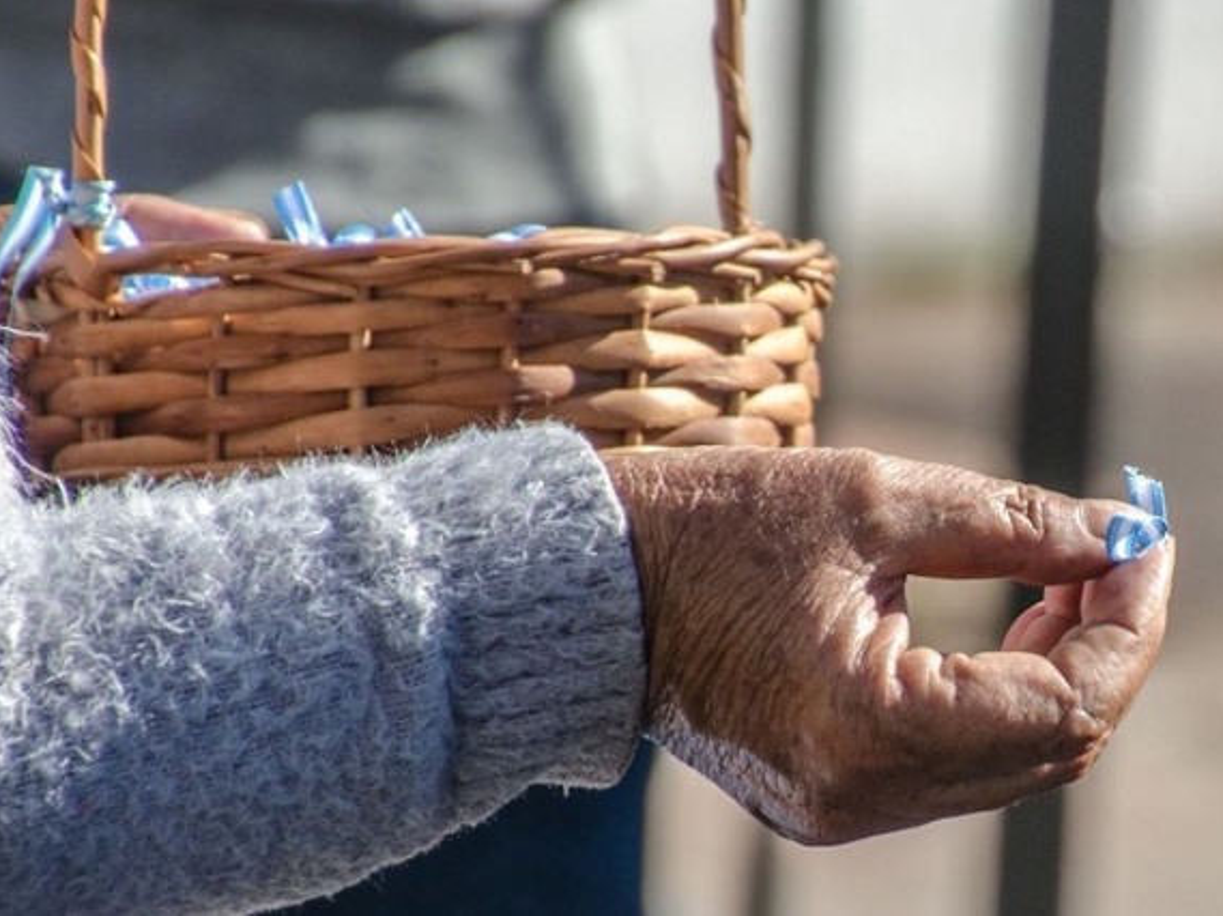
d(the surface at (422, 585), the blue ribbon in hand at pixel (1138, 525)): 19.5 cm.
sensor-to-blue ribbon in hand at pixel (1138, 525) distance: 82.0 cm.
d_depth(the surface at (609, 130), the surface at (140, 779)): 42.1 cm.
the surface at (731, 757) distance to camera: 82.3 cm.
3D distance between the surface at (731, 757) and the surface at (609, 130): 43.4 cm.
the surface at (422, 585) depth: 79.5 cm.
